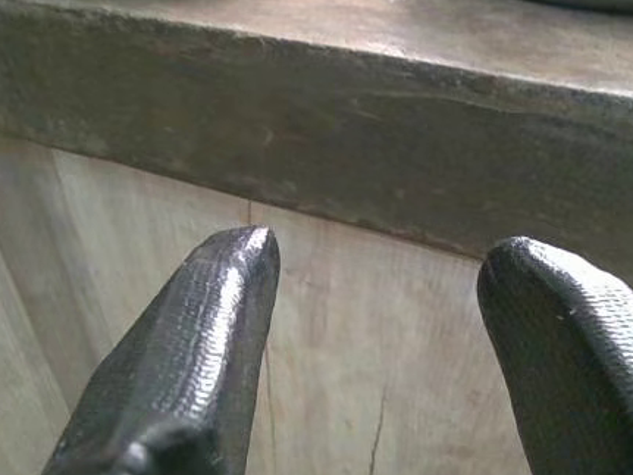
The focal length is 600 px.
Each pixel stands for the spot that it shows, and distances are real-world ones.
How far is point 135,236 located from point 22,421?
0.677ft

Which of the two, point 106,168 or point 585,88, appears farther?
point 106,168

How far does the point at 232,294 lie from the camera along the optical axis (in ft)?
0.246

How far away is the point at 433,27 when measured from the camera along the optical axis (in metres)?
0.226

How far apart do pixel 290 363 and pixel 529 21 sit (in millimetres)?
240

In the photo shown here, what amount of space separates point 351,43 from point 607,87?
8.8 centimetres

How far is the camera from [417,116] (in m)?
0.208

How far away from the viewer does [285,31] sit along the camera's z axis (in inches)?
8.75

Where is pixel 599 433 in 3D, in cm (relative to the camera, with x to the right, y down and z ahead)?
(3.0, 2.0, 6.3)

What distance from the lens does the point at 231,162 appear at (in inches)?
10.30

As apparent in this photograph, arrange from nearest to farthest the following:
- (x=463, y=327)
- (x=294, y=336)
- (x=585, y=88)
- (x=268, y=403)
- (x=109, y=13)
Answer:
(x=585, y=88)
(x=109, y=13)
(x=463, y=327)
(x=294, y=336)
(x=268, y=403)

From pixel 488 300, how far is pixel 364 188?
143 millimetres

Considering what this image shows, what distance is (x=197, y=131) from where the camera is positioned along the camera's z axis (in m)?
0.259

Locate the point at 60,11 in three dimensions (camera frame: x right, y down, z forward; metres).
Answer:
(-0.108, -0.096, 0.253)

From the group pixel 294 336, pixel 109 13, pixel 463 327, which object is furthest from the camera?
pixel 294 336

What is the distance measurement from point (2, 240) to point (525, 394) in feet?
1.273

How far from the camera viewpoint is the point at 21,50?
0.276 m

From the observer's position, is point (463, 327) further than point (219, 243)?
Yes

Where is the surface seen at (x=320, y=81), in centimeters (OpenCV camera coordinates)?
(0.2, -5.7, 21.8)

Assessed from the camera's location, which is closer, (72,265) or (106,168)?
(106,168)

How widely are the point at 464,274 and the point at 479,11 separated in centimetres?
11.5

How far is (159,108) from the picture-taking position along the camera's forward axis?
0.852 feet

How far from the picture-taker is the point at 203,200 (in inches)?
12.28
